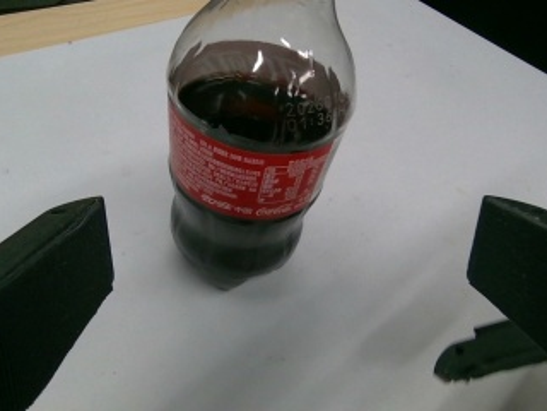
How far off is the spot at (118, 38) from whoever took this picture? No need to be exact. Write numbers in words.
Twenty-eight centimetres.

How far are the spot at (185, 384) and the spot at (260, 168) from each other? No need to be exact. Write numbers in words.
Ten centimetres.

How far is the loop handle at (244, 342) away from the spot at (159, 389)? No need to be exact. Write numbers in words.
Not in the image.

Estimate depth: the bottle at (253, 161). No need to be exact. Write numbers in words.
Eleven centimetres.

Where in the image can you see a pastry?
Pastry not found.

